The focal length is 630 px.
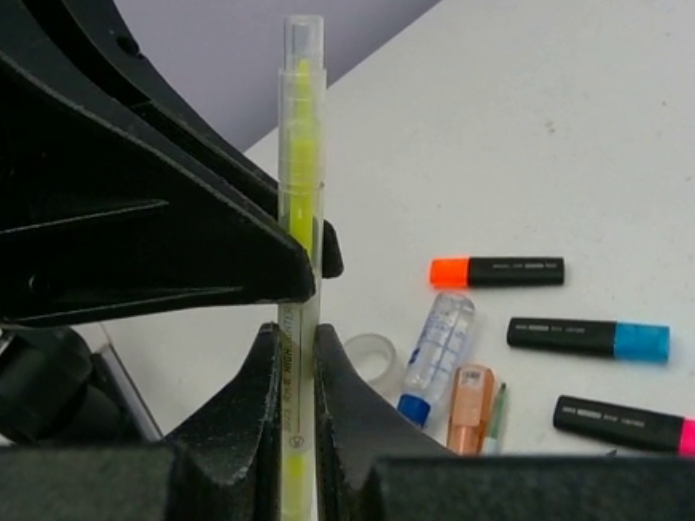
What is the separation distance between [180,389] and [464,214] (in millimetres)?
303

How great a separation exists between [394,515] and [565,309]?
471 millimetres

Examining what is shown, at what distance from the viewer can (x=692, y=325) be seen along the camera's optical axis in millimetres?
440

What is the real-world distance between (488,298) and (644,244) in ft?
0.409

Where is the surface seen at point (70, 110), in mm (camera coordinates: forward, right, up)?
(127, -58, 32)

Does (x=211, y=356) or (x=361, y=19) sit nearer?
(x=211, y=356)

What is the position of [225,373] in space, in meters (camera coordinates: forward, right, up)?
(0.552, -0.109, -0.100)

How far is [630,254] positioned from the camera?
0.494 metres

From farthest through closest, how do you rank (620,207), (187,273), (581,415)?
1. (620,207)
2. (581,415)
3. (187,273)

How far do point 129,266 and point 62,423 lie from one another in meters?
0.379

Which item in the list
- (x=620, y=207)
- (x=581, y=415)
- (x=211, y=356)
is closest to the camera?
(x=581, y=415)

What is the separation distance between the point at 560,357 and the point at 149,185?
0.386 metres

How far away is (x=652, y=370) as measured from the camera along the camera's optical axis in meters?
0.428

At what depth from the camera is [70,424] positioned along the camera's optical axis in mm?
470

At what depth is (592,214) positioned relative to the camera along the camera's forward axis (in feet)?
1.744

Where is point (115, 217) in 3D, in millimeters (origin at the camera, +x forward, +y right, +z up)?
(137, -52, 10)

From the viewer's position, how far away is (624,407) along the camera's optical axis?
0.407 meters

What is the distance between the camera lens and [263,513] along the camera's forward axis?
76 millimetres

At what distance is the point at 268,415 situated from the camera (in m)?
0.094

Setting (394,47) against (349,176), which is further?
(394,47)

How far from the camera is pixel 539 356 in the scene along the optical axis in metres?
0.462

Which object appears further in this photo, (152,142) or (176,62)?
(176,62)

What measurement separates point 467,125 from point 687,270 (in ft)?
0.895
